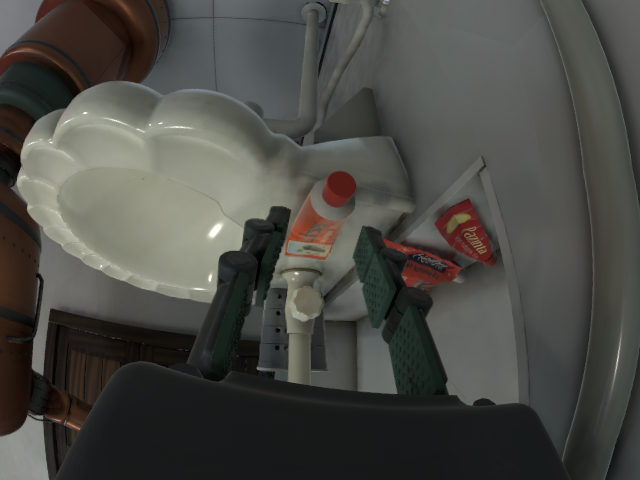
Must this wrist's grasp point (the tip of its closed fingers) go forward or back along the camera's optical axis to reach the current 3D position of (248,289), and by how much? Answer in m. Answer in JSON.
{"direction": "back", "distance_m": 0.065}

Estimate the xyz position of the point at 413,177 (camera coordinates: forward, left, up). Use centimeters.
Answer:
(22.1, -7.6, 5.1)

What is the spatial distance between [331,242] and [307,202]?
0.086 meters

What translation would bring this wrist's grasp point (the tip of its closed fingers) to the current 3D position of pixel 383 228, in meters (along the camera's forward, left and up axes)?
(0.085, -0.055, 0.015)

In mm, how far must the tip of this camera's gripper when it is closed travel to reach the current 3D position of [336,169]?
64

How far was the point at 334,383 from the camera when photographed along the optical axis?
1.946ft

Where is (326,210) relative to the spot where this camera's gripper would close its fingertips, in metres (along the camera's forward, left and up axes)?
(0.001, -0.002, 0.022)

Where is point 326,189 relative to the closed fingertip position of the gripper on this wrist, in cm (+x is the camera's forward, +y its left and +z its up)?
(-1.2, -0.2, 3.3)

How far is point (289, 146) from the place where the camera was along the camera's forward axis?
7.27 inches

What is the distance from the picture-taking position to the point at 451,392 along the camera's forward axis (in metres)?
0.284

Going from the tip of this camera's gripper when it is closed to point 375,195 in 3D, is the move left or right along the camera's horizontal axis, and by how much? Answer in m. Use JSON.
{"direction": "right", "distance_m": 0.038}

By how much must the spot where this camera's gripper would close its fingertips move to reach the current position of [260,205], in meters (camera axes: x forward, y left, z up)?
(0.048, 0.048, 0.031)

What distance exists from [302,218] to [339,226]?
2.6 centimetres

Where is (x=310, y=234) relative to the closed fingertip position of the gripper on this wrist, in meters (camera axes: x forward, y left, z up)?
(0.056, 0.009, 0.009)

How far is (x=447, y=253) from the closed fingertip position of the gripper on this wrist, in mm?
147

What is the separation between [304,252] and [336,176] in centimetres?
15.3

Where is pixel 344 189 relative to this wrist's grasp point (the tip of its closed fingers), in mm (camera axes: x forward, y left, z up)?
(-14, -12, 32)

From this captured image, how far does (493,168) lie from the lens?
0.424 ft

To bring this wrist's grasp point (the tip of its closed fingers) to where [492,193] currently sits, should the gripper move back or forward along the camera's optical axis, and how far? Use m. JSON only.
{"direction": "back", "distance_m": 0.041}

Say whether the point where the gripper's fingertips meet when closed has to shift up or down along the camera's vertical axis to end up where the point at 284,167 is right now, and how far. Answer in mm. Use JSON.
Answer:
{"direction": "up", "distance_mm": 51}
